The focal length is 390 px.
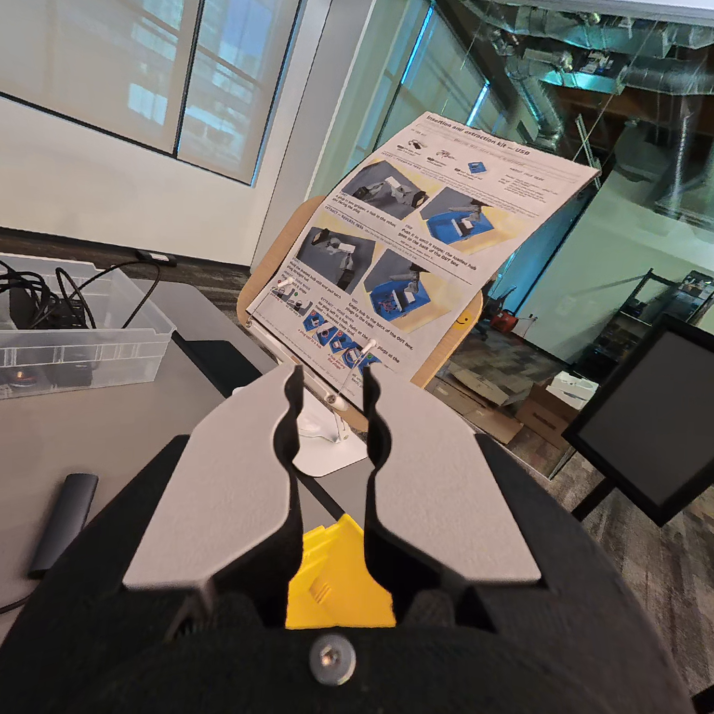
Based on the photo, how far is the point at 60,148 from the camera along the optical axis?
240.0cm

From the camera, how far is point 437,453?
89 millimetres

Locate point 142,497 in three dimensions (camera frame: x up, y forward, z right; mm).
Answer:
(-29, 74, -43)

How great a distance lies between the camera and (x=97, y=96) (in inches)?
97.37

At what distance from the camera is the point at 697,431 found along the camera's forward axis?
68.3cm

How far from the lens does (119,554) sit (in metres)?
0.062

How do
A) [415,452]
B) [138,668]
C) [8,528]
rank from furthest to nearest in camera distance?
[8,528]
[415,452]
[138,668]

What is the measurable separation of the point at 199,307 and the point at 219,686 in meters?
0.933

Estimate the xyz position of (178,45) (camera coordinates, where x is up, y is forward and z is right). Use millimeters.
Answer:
(2015, 2667, -1174)

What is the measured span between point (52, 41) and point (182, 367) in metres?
2.722

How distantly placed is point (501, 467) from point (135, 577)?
0.241 ft

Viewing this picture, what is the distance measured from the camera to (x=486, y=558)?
0.065 m

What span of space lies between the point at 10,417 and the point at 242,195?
3.410m

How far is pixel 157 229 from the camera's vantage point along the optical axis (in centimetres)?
305.8

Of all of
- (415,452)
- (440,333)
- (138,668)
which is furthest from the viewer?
(440,333)

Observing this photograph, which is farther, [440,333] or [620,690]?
[440,333]

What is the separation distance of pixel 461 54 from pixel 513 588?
224.37 inches

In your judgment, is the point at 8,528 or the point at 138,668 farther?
the point at 8,528

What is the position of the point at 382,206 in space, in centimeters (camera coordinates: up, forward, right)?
(20.5, 56.4, 3.5)

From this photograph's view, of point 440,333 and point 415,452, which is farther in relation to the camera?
point 440,333

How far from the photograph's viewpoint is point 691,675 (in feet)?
5.041

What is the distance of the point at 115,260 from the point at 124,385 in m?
2.713

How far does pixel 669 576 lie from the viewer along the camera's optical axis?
2.157 m
